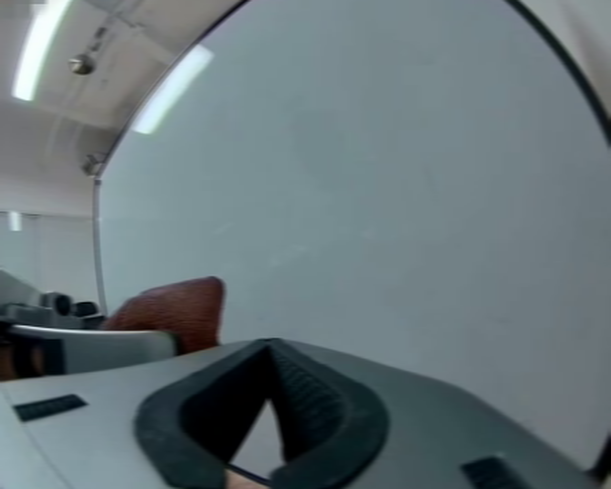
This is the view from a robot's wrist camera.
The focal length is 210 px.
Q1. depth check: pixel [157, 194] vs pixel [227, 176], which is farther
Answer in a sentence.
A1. Out of pixel [157, 194] and pixel [227, 176], the one further from the camera is pixel [157, 194].

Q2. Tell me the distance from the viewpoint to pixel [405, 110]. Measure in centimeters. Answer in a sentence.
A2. Pixel [405, 110] has a depth from the camera of 17.3 cm.

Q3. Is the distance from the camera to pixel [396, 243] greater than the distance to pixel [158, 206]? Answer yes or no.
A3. no

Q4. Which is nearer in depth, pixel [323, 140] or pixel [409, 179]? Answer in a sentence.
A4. Between pixel [409, 179] and pixel [323, 140], the nearer to the camera turns out to be pixel [409, 179].

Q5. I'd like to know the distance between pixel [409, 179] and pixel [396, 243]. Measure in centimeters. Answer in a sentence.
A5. Taking depth into account, pixel [409, 179] and pixel [396, 243] are 5.8 cm apart.

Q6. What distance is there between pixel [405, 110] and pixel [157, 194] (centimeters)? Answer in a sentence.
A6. Between pixel [405, 110] and pixel [157, 194], the distance is 42.5 cm.

